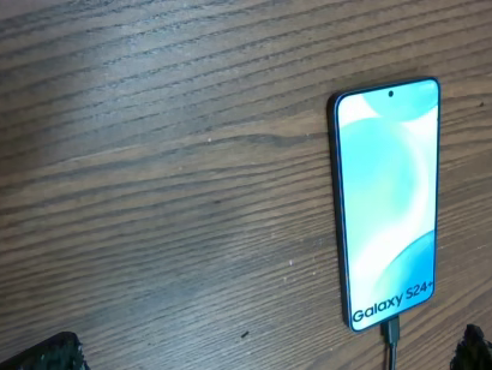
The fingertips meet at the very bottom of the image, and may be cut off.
Prompt: Distance the end effector must still advance to draw even with the phone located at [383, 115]? Roughly is fine.
Response: 0.15m.

Prompt: what in-plane offset gets the end effector aligned with the phone in the wrist cam view
Roughly is fine.
Response: Right 0.06m, up 0.03m.

